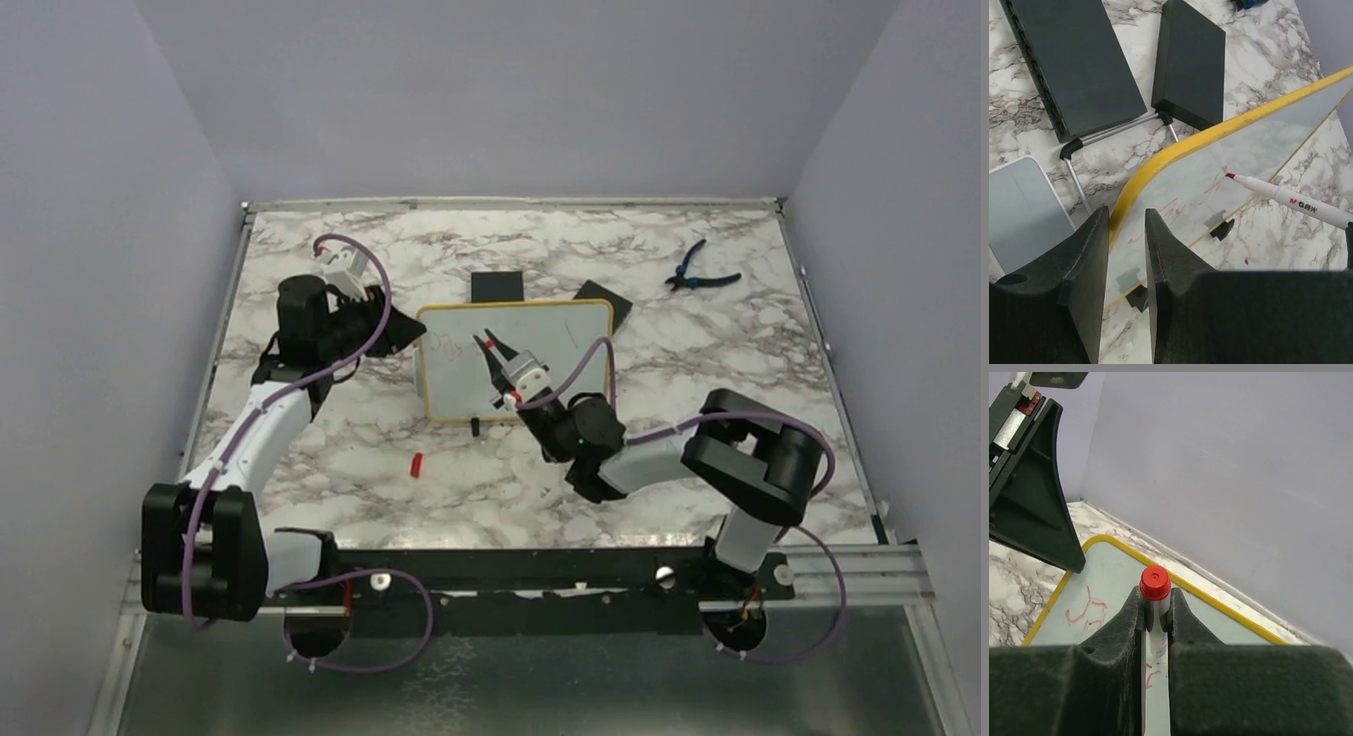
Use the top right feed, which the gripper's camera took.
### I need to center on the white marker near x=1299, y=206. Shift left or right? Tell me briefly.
Hmm, right.

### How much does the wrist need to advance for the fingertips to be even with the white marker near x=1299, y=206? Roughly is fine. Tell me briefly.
About 26mm, forward only.

